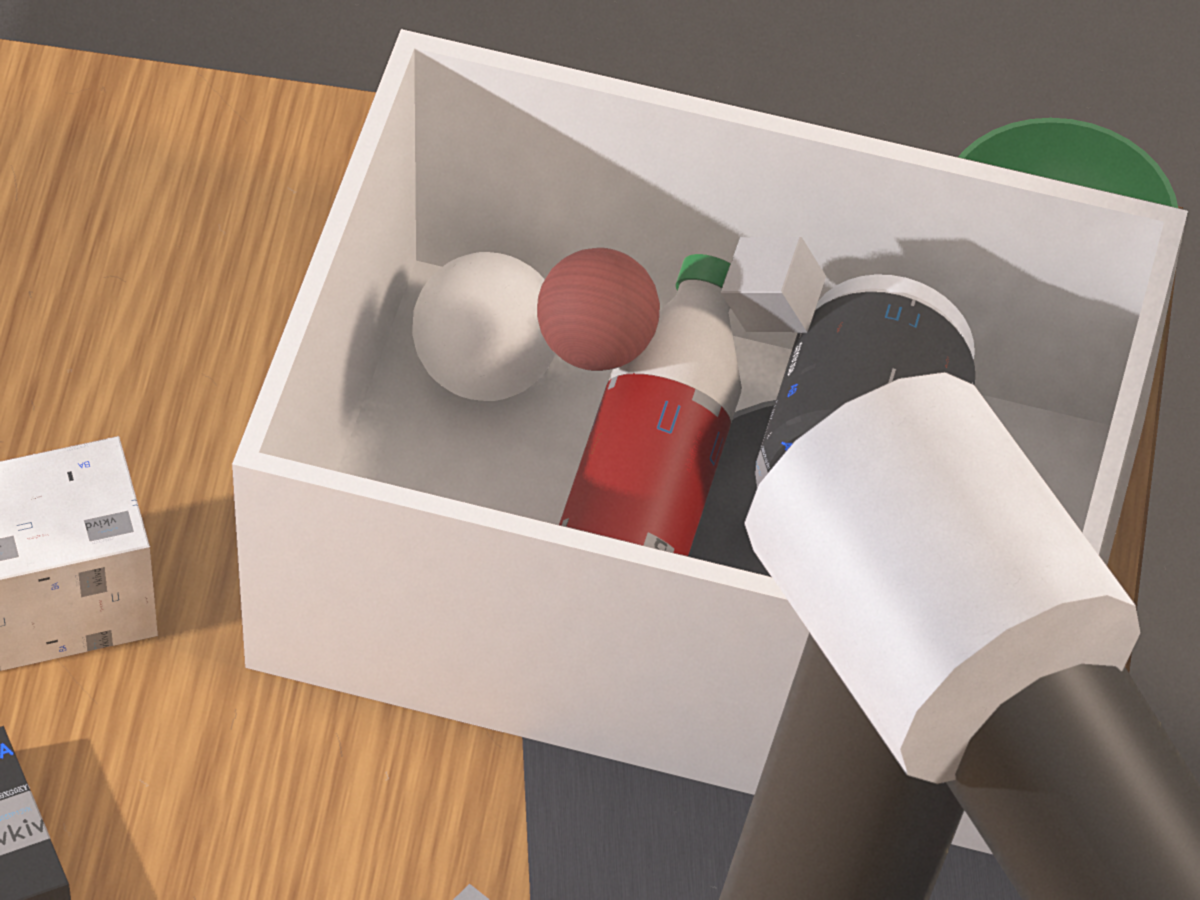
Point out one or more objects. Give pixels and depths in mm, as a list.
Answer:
- block [773,284]: 2233 mm

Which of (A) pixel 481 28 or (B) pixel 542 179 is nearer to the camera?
(B) pixel 542 179

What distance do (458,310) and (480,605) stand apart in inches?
7.63

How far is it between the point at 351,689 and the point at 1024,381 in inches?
14.44

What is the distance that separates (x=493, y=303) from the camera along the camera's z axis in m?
2.319

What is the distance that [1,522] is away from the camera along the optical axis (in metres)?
2.236

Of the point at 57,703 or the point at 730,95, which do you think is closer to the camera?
the point at 57,703

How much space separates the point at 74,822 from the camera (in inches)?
88.03

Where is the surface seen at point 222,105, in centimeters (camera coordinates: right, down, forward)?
(-19.3, -17.6, 247.8)

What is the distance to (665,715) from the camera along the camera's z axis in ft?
7.275

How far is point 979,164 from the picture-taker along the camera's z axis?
2.252 meters

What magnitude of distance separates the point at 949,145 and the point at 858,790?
1810 mm

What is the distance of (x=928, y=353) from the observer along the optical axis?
7.299 ft

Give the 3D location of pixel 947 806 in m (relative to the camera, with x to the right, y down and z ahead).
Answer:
(0.121, 0.124, 1.689)

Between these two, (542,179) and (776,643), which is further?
(542,179)

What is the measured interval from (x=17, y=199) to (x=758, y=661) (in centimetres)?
51.1

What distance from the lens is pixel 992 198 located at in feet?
7.402

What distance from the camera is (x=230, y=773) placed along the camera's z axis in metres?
2.253
